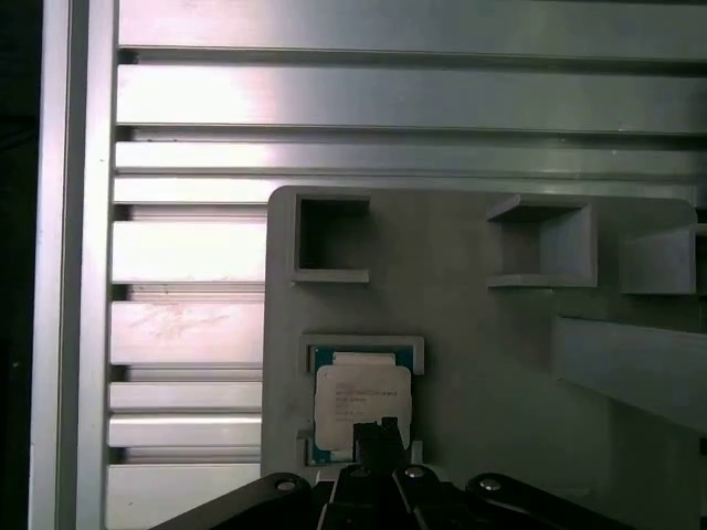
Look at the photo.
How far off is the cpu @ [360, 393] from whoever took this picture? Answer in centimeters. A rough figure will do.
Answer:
Looks like 20 cm.
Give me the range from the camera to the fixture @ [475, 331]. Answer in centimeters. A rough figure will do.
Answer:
The depth is 21 cm.
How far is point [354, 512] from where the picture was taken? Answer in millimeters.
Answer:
Close to 92 mm.
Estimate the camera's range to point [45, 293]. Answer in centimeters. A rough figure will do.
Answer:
About 21 cm.
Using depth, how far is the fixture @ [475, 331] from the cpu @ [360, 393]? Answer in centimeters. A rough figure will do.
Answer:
Looks like 6 cm.
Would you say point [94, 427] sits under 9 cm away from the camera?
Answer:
no
